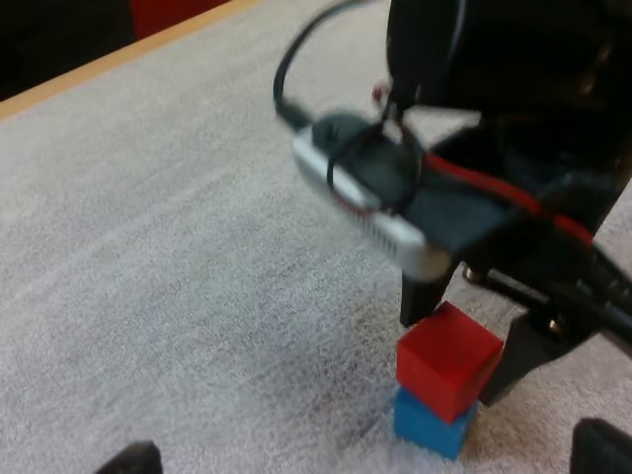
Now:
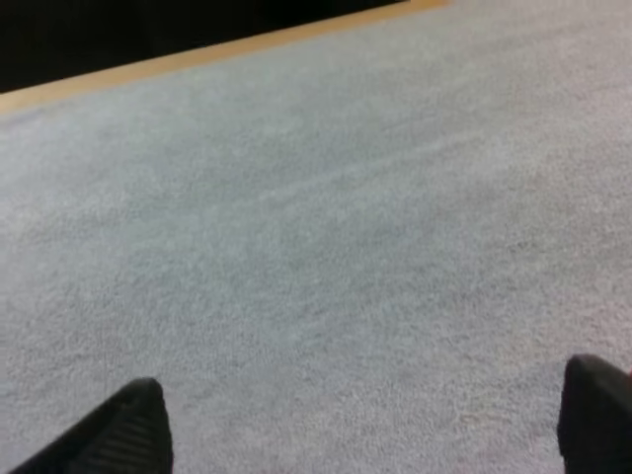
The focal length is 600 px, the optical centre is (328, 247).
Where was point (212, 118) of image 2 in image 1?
out of view
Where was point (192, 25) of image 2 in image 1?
out of view
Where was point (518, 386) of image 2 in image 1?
[318, 406]
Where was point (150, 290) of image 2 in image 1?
out of view
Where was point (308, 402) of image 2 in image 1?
out of view
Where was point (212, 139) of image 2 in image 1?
out of view
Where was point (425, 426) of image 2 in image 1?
out of view
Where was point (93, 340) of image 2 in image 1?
out of view
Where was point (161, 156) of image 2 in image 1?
out of view
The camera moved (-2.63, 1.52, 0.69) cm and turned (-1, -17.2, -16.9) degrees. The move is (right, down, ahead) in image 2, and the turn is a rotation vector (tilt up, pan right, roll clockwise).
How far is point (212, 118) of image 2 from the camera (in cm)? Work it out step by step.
In image 1: out of view, so can't triangulate
Depth ≈ 47.0 cm
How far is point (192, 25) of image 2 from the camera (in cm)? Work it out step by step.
In image 1: out of view, so can't triangulate
Depth ≈ 59.7 cm
